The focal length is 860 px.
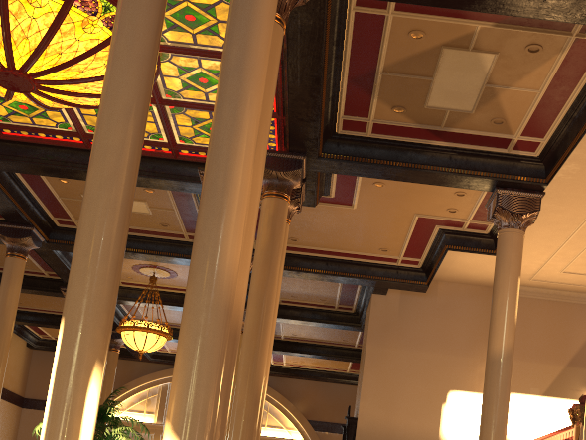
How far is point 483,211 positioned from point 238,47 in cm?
746

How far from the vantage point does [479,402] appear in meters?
16.3

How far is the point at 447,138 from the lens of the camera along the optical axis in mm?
11220

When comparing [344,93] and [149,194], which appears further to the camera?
[149,194]

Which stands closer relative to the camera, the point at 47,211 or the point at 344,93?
the point at 344,93

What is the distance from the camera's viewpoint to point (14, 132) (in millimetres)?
12721

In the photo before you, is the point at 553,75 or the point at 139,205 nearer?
the point at 553,75

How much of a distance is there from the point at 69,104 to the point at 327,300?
9.71 m

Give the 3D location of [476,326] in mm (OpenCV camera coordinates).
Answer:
(3649, 2070, 16861)

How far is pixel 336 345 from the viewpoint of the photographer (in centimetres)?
2327

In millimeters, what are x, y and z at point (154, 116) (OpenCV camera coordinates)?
(-1794, -1285, 11676)

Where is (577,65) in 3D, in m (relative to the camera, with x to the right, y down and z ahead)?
(2.93, -1.57, 9.32)

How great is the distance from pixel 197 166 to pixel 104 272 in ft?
22.4

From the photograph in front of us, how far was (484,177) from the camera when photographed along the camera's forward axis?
37.5ft

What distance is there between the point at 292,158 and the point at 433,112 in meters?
1.91

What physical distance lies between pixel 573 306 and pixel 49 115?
10.4 meters

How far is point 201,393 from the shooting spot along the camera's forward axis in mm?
5774

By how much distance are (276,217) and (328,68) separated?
2.29 m

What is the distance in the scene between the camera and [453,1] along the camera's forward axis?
26.6 ft

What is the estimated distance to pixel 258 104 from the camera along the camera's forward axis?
659 cm

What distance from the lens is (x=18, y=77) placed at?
32.2ft

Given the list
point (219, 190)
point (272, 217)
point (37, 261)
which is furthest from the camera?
point (37, 261)

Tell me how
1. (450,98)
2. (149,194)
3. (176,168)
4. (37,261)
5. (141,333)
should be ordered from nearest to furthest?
1. (450,98)
2. (176,168)
3. (149,194)
4. (141,333)
5. (37,261)
